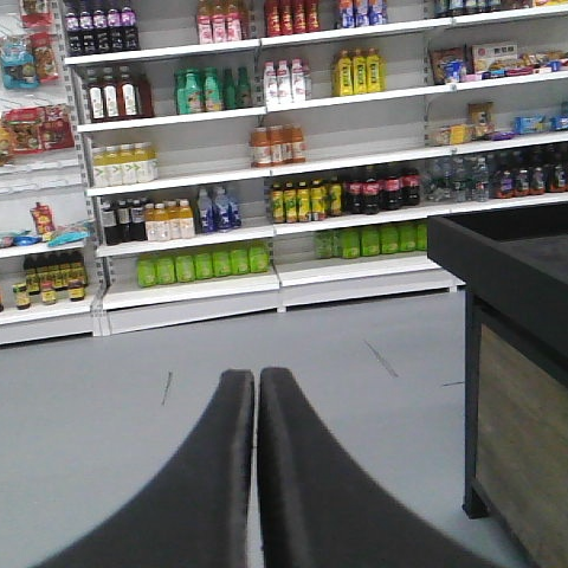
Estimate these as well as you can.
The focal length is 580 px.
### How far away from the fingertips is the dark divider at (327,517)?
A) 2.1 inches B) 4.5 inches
A) 2.1 inches

